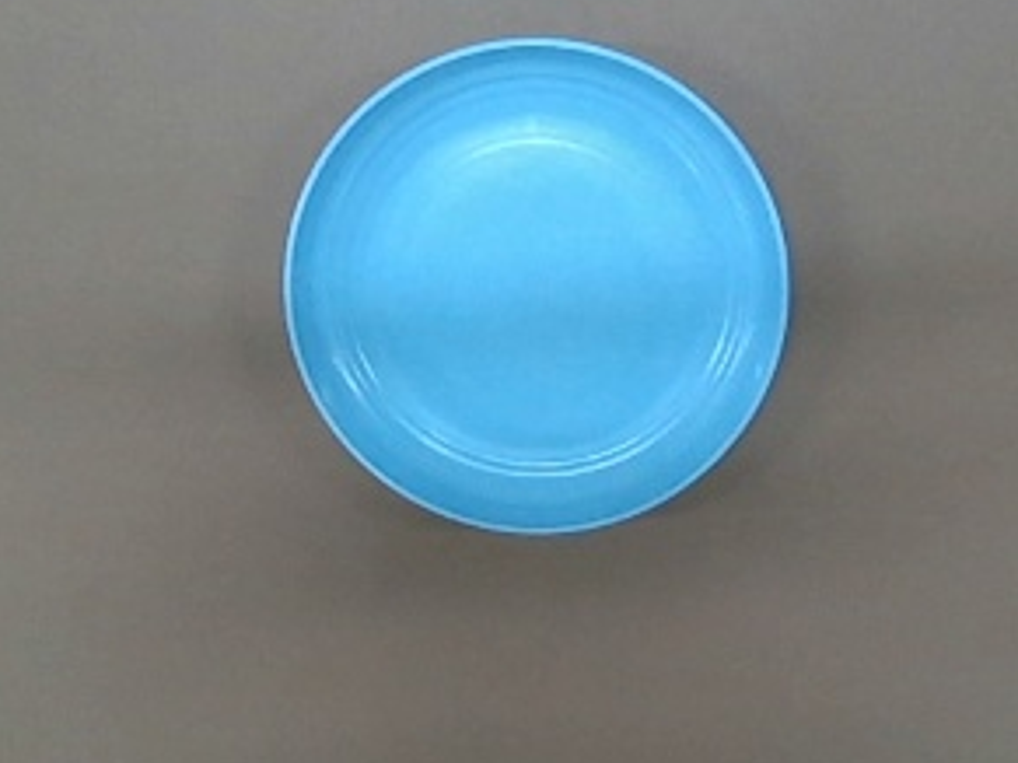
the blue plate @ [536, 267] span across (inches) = 7.7
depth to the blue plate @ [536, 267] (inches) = 21.5
